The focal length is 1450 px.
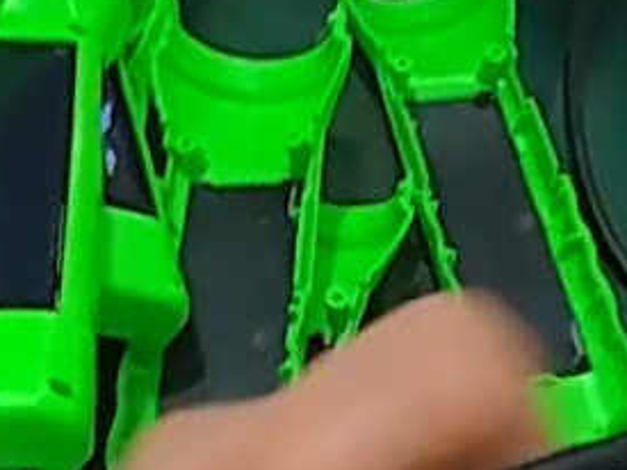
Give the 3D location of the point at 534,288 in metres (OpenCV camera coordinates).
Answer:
(0.061, 0.015, 0.402)

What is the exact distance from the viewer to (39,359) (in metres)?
0.268

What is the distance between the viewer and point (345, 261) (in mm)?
396

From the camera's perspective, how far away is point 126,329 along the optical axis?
32.8cm

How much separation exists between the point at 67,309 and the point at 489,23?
195 millimetres

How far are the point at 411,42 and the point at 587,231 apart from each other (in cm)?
9.0

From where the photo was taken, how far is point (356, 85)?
0.434m

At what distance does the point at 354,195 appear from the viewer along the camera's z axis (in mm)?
420

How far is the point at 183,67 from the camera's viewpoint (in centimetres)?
39.7

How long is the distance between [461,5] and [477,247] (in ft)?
0.255

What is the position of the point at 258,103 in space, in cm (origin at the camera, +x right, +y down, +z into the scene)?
(-1.5, -3.6, 39.3)

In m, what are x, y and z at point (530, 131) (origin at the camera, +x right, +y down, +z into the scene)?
(0.061, -0.029, 0.410)

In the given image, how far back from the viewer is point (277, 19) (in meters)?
0.432

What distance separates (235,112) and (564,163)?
0.307 feet

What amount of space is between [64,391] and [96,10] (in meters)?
0.136

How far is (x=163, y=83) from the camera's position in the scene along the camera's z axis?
38.5 cm

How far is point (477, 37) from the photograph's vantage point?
42.7 centimetres
